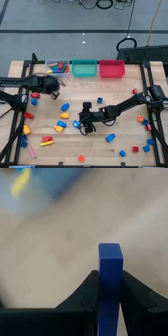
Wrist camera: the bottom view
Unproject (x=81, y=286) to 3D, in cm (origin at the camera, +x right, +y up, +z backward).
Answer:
(-0.1, -1.8, -7.9)

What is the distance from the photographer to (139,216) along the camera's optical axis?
0.185 metres

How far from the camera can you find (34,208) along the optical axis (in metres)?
0.226

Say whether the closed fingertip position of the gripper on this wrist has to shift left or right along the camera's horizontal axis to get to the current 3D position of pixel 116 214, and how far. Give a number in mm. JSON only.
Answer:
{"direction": "right", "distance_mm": 25}

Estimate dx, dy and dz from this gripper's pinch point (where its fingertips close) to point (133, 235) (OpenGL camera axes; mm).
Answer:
(45, 41, -78)

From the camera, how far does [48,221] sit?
220 mm

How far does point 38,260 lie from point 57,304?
0.226ft

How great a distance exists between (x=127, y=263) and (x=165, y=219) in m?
0.071

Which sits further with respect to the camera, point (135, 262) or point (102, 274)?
point (135, 262)

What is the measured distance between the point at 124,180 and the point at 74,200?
7.1 centimetres

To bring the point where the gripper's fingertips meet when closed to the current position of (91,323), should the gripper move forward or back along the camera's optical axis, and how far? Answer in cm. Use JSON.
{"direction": "back", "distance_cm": 5.3}

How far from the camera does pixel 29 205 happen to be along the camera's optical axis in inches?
8.98

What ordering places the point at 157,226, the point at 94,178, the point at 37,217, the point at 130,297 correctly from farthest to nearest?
the point at 37,217
the point at 94,178
the point at 157,226
the point at 130,297

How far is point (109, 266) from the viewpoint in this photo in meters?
0.086

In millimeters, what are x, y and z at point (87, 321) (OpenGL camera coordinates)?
(1, -22, -47)

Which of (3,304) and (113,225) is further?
(3,304)

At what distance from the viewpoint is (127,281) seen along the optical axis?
8.4 centimetres

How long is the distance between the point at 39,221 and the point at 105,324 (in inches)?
6.84

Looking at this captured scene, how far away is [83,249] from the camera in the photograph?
0.204 meters

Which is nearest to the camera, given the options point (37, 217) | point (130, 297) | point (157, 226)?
point (130, 297)

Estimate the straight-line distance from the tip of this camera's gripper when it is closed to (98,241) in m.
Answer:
0.096

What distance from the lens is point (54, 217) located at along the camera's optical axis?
217 millimetres

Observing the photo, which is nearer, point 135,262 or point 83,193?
point 135,262

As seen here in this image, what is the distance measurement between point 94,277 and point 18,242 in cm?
17.9

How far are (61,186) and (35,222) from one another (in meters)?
0.064

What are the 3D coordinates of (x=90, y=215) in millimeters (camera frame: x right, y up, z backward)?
(9, 49, -203)

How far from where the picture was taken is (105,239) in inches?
7.73
